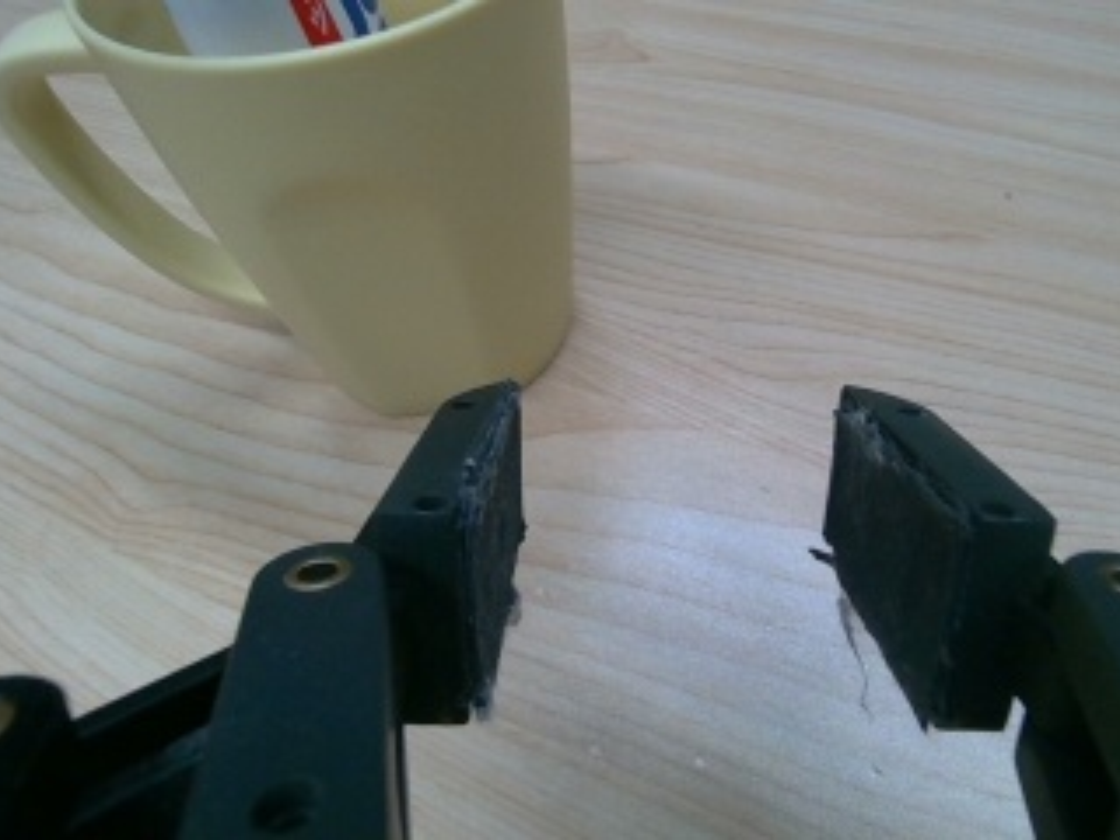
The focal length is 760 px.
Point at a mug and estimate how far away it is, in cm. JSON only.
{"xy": [365, 155], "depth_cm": 12.6}
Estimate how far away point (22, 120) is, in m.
0.151
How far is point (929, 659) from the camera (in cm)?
7.9
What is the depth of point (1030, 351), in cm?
19.7
